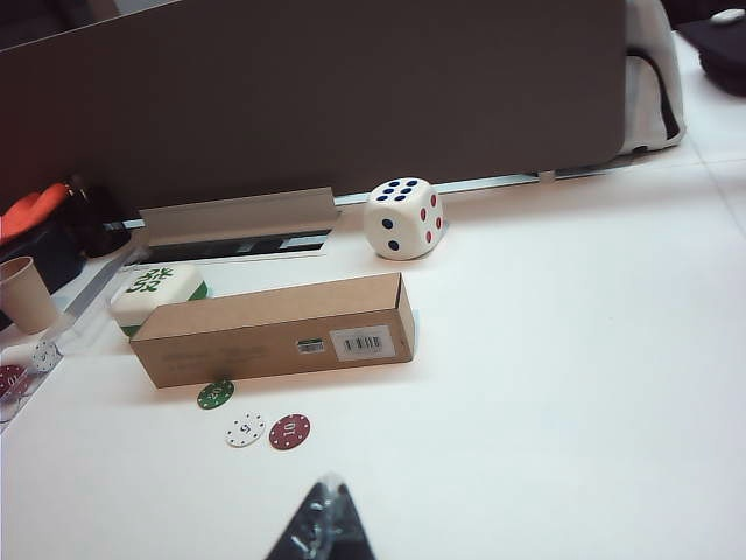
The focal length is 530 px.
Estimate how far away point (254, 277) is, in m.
0.750
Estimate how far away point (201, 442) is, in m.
0.506
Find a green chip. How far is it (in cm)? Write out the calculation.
Location: (218, 391)
Edges: (198, 403), (233, 385)
Size in pixels = √((233 - 198)² + (403 - 385)²) = 39 px
True size ≈ 3.9 cm
Distance = focal length · true size / size in pixels = 530 · 3.9 / 39 = 53.0 cm
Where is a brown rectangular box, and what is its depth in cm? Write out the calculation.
Location: (343, 323)
Edges: (267, 291), (277, 374)
Size in pixels = √((277 - 267)² + (374 - 291)²) = 84 px
True size ≈ 8.9 cm
Distance = focal length · true size / size in pixels = 530 · 8.9 / 84 = 56.2 cm
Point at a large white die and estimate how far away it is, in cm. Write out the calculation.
Location: (402, 222)
Edges: (398, 178), (408, 258)
Size in pixels = √((408 - 398)² + (258 - 178)²) = 81 px
True size ≈ 10.8 cm
Distance = focal length · true size / size in pixels = 530 · 10.8 / 81 = 70.7 cm
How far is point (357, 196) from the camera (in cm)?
88.1
